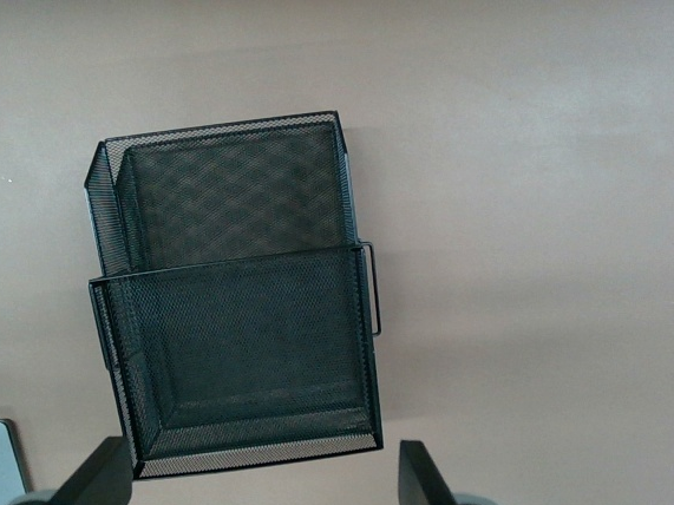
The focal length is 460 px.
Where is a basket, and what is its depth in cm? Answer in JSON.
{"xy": [234, 301], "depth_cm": 56.1}
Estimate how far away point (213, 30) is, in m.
0.51
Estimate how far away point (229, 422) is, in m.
0.54
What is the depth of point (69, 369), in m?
0.58
